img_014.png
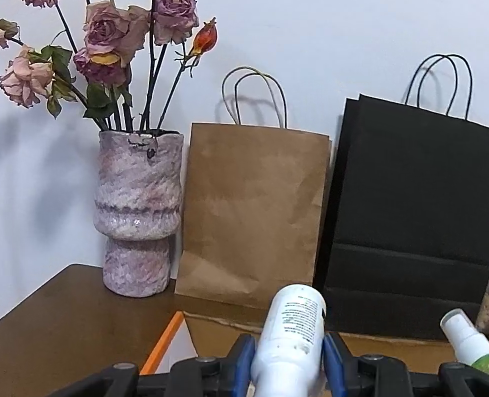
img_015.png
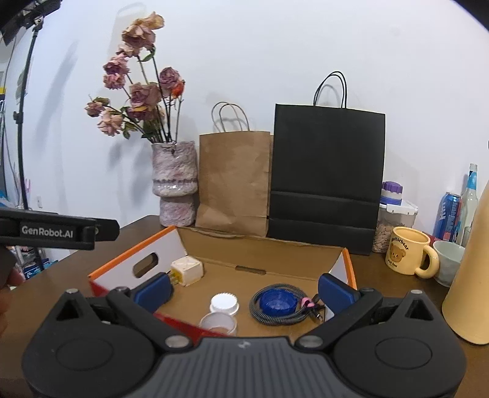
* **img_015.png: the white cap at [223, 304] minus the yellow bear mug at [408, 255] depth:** -2.8 inches.
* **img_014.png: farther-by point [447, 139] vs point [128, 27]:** 2.6 inches.
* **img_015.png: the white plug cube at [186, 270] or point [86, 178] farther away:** Point [86, 178].
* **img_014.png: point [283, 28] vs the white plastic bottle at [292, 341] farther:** Point [283, 28].
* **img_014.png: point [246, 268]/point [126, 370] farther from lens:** Point [246, 268].
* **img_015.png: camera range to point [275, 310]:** 11.5 inches.
